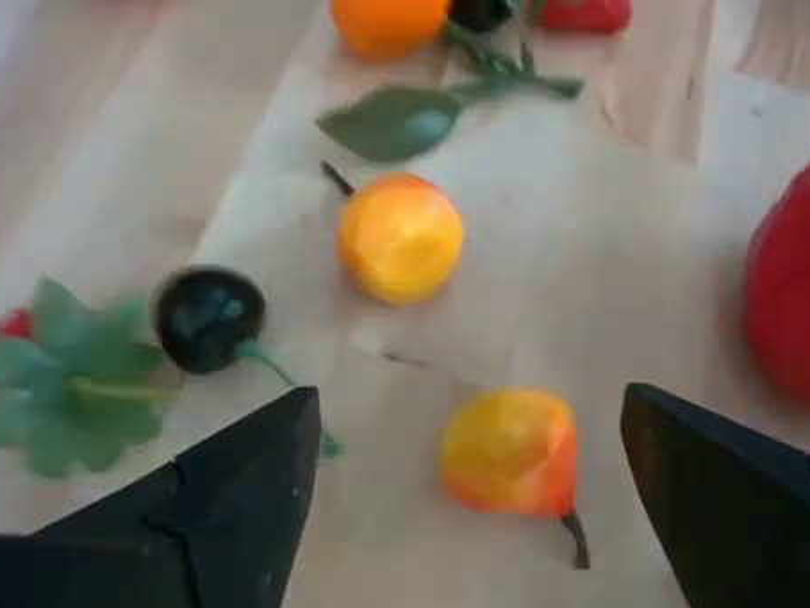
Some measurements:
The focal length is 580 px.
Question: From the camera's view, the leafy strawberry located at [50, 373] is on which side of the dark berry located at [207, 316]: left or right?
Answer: left

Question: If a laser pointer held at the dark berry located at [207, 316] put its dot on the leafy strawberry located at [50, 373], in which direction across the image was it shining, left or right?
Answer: left

